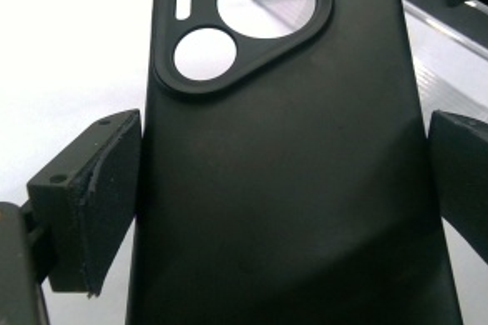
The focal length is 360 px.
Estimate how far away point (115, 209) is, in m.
0.074
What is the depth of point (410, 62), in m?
0.094
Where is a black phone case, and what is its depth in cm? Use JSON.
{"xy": [288, 239], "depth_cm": 7.9}
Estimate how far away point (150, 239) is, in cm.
8.1
